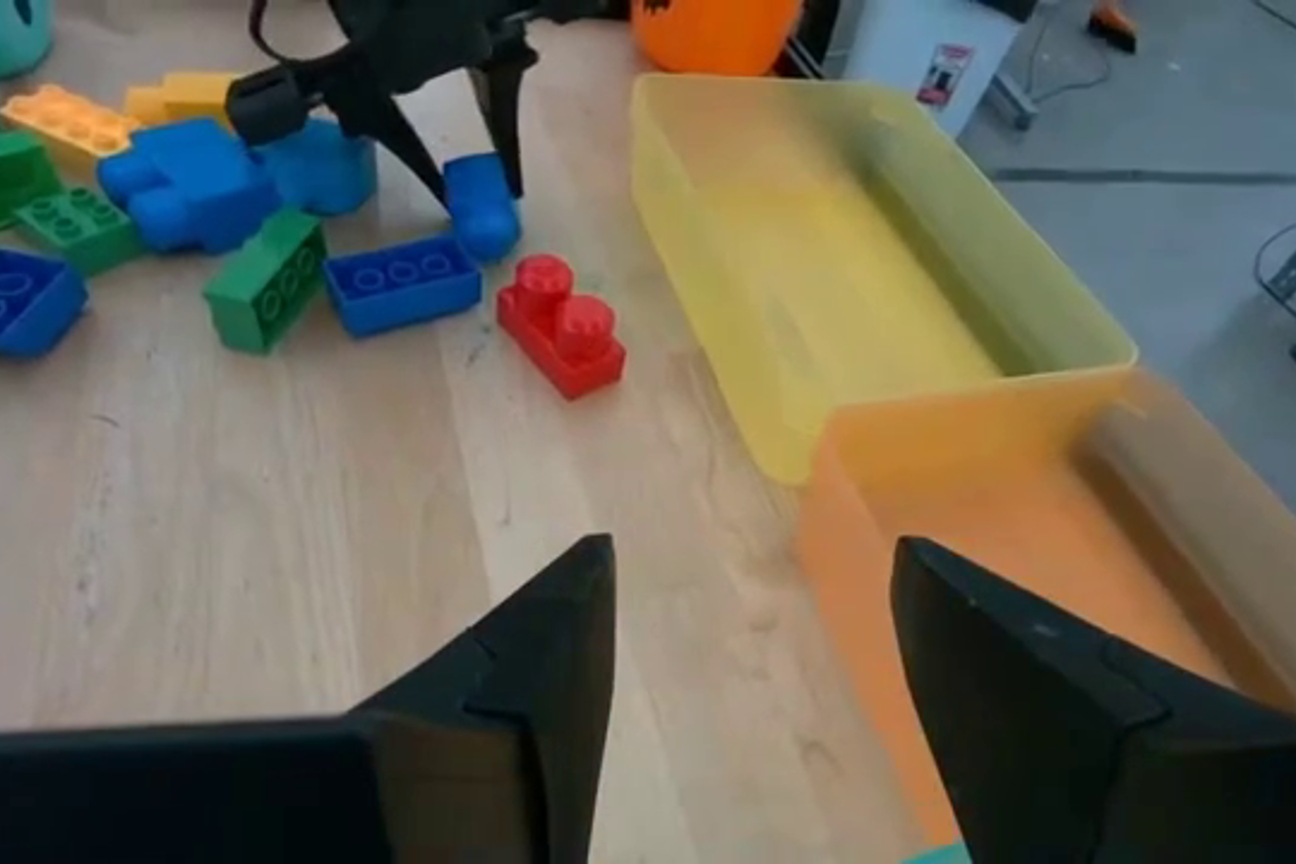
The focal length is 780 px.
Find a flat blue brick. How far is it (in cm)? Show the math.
Position in the image: (399, 286)
Edges: (396, 246), (415, 323)
Size in the image = √((415 - 396)² + (323 - 246)²) = 79 px
Real size ≈ 3.8 cm
Depth = focal length × real size / size in the image = 780 × 3.8 / 79 = 37.5 cm
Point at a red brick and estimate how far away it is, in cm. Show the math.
Position in the image: (560, 325)
Edges: (514, 278), (616, 380)
Size in the image = √((616 - 514)² + (380 - 278)²) = 144 px
Real size ≈ 6.5 cm
Depth = focal length × real size / size in the image = 780 × 6.5 / 144 = 35.2 cm
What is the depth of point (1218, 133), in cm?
285.9
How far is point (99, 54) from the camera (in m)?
0.443
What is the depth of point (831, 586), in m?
0.302
